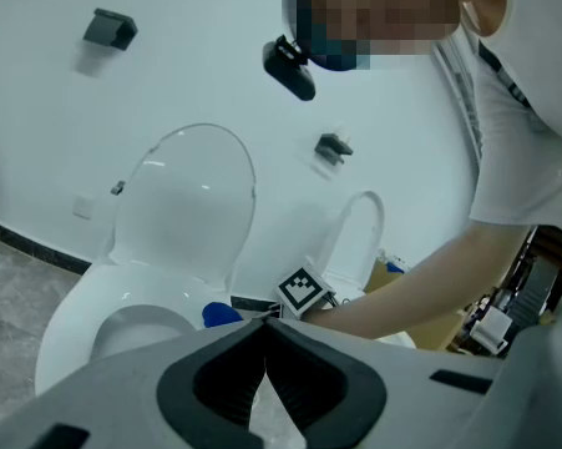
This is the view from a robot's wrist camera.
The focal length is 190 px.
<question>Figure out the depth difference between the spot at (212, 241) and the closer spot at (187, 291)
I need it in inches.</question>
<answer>3.4</answer>
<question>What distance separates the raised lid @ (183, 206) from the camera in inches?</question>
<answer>17.4</answer>
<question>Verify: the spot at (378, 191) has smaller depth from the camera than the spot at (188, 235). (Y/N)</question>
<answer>N</answer>
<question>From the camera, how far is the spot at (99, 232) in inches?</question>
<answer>23.5</answer>
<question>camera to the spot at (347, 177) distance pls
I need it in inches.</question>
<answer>43.0</answer>
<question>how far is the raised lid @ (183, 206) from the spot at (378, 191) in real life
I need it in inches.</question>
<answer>49.4</answer>
